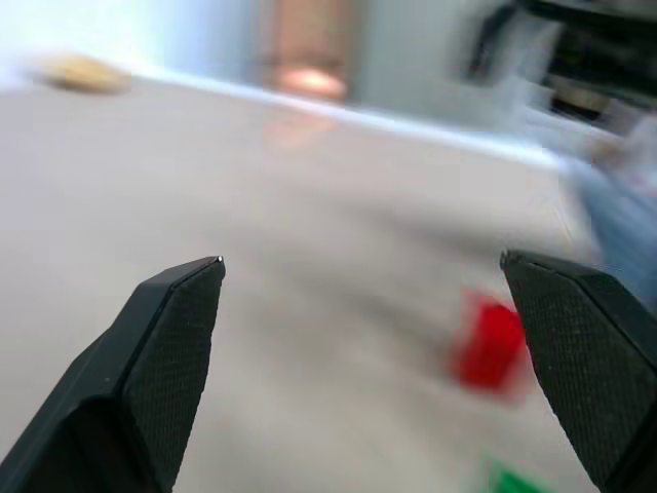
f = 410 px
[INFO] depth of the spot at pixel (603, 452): 65 mm
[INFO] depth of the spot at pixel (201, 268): 91 mm
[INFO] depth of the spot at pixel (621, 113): 173 mm
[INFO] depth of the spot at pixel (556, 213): 452 mm
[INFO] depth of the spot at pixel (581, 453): 71 mm
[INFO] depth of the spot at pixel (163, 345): 67 mm
